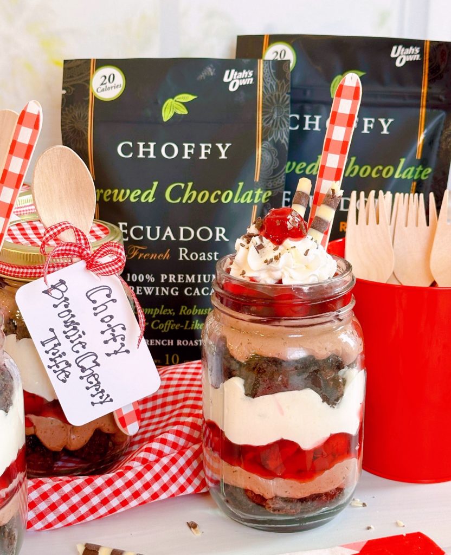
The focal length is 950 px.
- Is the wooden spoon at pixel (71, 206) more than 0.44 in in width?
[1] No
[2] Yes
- 2
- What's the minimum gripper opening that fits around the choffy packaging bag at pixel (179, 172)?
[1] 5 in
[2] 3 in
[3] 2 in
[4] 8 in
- 1
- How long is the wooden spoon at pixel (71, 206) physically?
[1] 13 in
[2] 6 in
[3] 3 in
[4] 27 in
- 2
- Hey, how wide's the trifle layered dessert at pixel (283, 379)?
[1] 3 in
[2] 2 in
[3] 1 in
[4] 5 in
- 1
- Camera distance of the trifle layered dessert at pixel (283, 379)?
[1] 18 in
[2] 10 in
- 1
